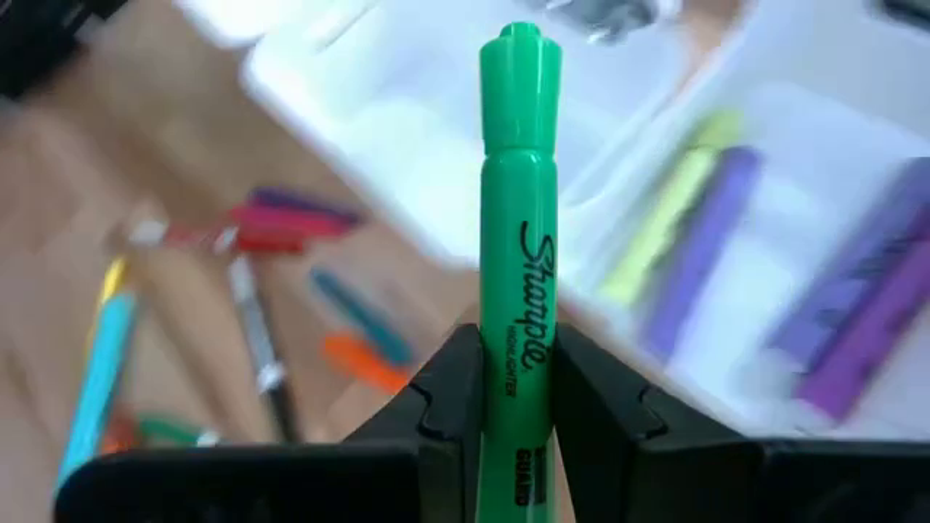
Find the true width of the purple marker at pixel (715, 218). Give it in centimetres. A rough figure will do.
roughly 2 cm

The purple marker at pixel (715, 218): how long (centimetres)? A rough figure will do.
roughly 11 cm

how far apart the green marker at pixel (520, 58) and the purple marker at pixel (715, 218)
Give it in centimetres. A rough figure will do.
roughly 17 cm

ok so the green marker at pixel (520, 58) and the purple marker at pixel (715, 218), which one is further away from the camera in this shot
the purple marker

